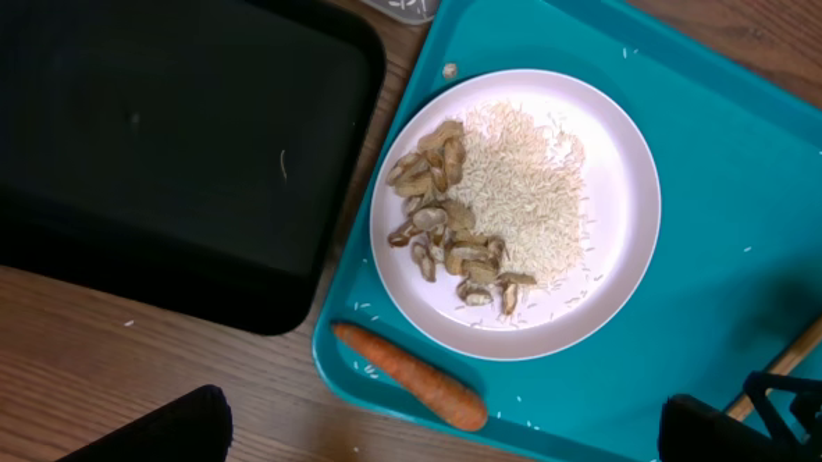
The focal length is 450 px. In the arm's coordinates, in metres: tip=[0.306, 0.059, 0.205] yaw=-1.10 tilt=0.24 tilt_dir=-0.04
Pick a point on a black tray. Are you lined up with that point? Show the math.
Black tray: at (162, 91)
Where the gripper would land: (407, 227)
Gap right in the image ≈ -0.142 m
Gap up in the image ≈ 0.081 m
Image right, in the arm's axes = (cos(yaw), sin(yaw)) = (cos(-1.10), sin(-1.10)) = (0.454, -0.891)
Image up, in the arm's axes = (-sin(yaw), cos(yaw)) = (0.891, 0.454)
Move = gap right × image right + gap up × image up = -0.142 × (0.454, -0.891) + 0.081 × (0.891, 0.454) = (0.008, 0.163) m
Goal = tip + move = (0.306, 0.059) + (0.008, 0.163) = (0.314, 0.222) m
Length of the move = √(0.008² + 0.163²) = 0.163 m
Lined up (within 0.02 m)? 0.163 ≥ 0.02, so no
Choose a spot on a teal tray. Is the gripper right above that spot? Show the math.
Teal tray: at (774, 176)
Where the gripper would land: (407, 227)
Gap right in the image ≈ 0.259 m
Gap up in the image ≈ 0.033 m
Image right, in the arm's axes = (cos(yaw), sin(yaw)) = (cos(-1.10), sin(-1.10)) = (0.454, -0.891)
Image up, in the arm's axes = (-sin(yaw), cos(yaw)) = (0.891, 0.454)
Move = gap right × image right + gap up × image up = 0.259 × (0.454, -0.891) + 0.033 × (0.891, 0.454) = (0.147, -0.216) m
Goal = tip + move = (0.306, 0.059) + (0.147, -0.216) = (0.453, -0.157) m
Length of the move = √(0.147² + (-0.216)²) = 0.261 m
Lined up (within 0.02 m)? 0.261 ≥ 0.02, so no
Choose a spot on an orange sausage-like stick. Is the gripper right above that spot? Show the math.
Orange sausage-like stick: at (449, 398)
Where the gripper would land: (407, 227)
Gap right in the image ≈ 0.027 m
Gap up in the image ≈ -0.116 m
Image right, in the arm's axes = (cos(yaw), sin(yaw)) = (cos(-1.10), sin(-1.10)) = (0.454, -0.891)
Image up, in the arm's axes = (-sin(yaw), cos(yaw)) = (0.891, 0.454)
Move = gap right × image right + gap up × image up = 0.027 × (0.454, -0.891) + (-0.116) × (0.891, 0.454) = (-0.091, -0.077) m
Goal = tip + move = (0.306, 0.059) + (-0.091, -0.077) = (0.215, -0.018) m
Length of the move = √((-0.091)² + (-0.077)²) = 0.119 m
Lined up (within 0.02 m)? 0.119 ≥ 0.02, so no
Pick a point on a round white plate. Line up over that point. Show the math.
Round white plate: at (561, 315)
Where the gripper would land: (407, 227)
Gap right in the image ≈ 0.109 m
Gap up in the image ≈ -0.066 m
Image right, in the arm's axes = (cos(yaw), sin(yaw)) = (cos(-1.10), sin(-1.10)) = (0.454, -0.891)
Image up, in the arm's axes = (-sin(yaw), cos(yaw)) = (0.891, 0.454)
Move = gap right × image right + gap up × image up = 0.109 × (0.454, -0.891) + (-0.066) × (0.891, 0.454) = (-0.009, -0.127) m
Goal = tip + move = (0.306, 0.059) + (-0.009, -0.127) = (0.297, -0.068) m
Length of the move = √((-0.009)² + (-0.127)²) = 0.127 m
Already lined up (within 0.02 m)? 0.127 ≥ 0.02, so no
